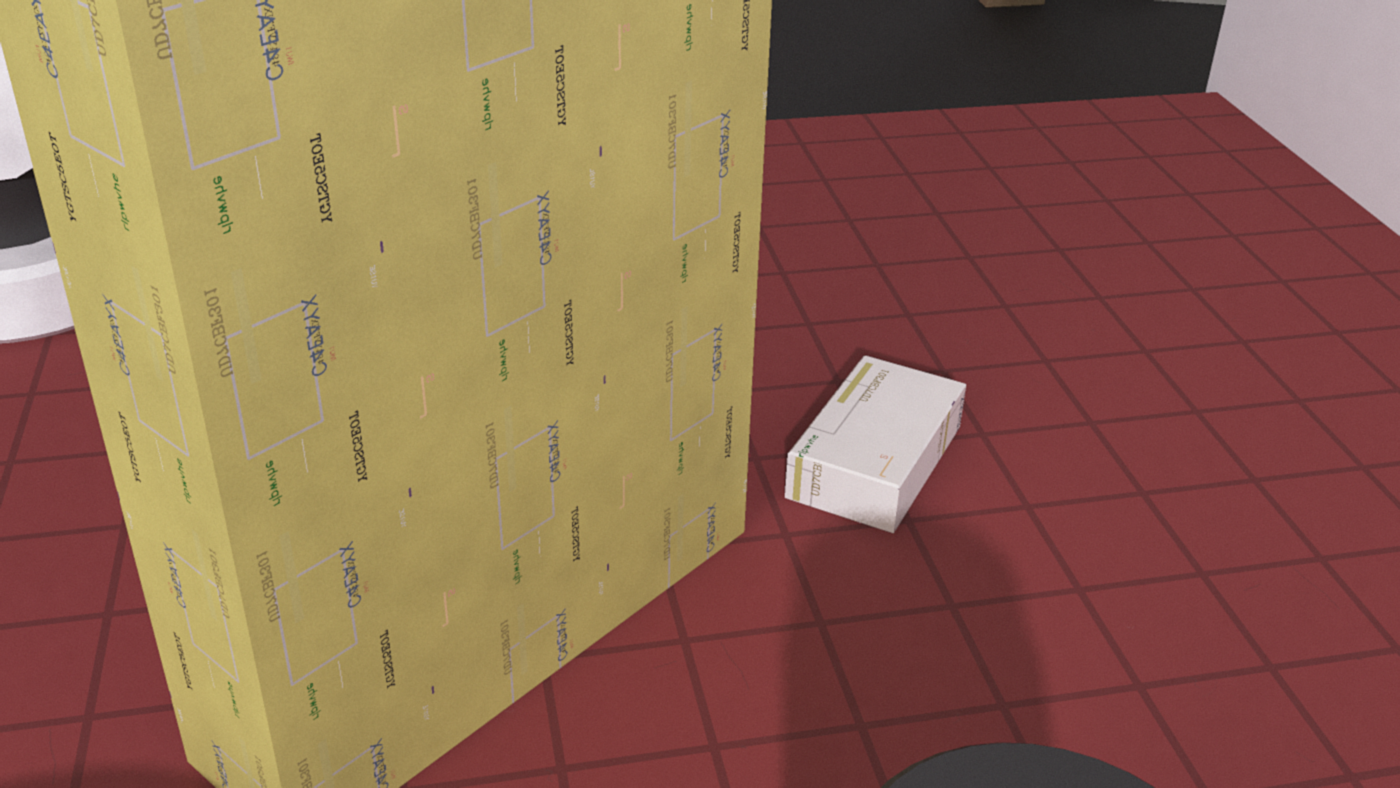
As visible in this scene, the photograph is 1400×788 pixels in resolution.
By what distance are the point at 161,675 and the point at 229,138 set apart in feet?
0.77

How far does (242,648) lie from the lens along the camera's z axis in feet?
1.19

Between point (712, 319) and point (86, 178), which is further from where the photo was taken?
point (712, 319)

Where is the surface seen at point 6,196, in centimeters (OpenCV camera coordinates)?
(-29.4, -8.4, 61.1)

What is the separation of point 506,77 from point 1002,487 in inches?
11.32

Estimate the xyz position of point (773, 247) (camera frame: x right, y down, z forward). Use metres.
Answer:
(0.036, -0.072, 0.712)

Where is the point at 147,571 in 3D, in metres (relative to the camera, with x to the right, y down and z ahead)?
(-0.148, 0.048, 0.387)

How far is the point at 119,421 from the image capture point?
354 millimetres

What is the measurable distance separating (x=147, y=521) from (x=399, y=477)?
6.5 cm

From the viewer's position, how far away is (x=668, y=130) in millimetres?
404

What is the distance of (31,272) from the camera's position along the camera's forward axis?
0.61 metres

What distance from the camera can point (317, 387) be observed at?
0.34m

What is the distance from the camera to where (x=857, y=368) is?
582mm

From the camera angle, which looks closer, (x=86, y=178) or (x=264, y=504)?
(x=86, y=178)

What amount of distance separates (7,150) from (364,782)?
0.33 metres

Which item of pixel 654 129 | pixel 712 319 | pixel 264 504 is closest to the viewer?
pixel 264 504

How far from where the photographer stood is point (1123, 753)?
447 mm

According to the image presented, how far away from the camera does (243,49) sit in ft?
0.95

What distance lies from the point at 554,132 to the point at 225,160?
0.10m

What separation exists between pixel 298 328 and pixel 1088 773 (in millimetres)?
195

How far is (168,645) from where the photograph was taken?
1.316ft

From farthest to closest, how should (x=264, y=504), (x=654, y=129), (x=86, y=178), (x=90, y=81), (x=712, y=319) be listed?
1. (x=712, y=319)
2. (x=654, y=129)
3. (x=264, y=504)
4. (x=86, y=178)
5. (x=90, y=81)

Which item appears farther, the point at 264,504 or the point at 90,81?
the point at 264,504
